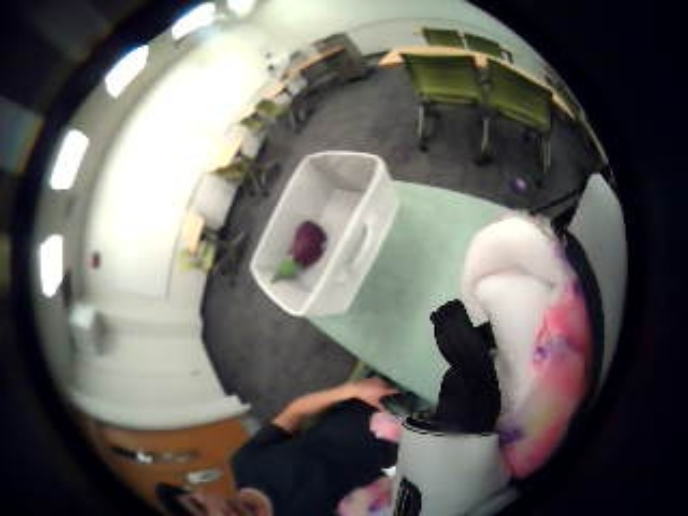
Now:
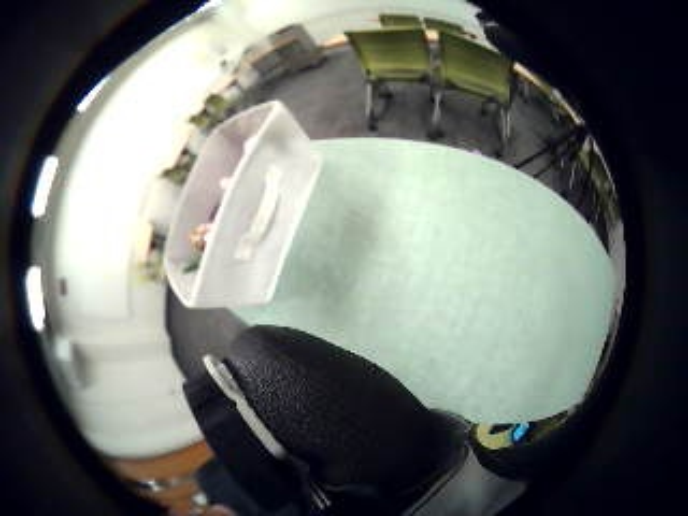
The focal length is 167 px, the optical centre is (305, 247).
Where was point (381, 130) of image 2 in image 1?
[432, 151]
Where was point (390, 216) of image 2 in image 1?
[448, 257]
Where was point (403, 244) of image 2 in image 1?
[455, 281]
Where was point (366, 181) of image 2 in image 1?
[433, 225]
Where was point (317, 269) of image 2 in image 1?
[385, 292]
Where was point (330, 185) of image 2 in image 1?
[402, 223]
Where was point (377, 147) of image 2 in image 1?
[445, 198]
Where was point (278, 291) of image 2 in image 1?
[353, 305]
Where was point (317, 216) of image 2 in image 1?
[390, 248]
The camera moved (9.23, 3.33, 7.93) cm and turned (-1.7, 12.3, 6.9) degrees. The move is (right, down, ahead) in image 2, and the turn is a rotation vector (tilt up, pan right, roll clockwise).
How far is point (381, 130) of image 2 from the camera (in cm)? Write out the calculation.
Same point in image 1: (432, 151)
Lens distortion: too large to triangulate
Depth: about 104.7 cm
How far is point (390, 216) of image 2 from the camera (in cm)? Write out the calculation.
Same point in image 1: (448, 257)
Lens distortion: too large to triangulate
Depth: about 26.3 cm
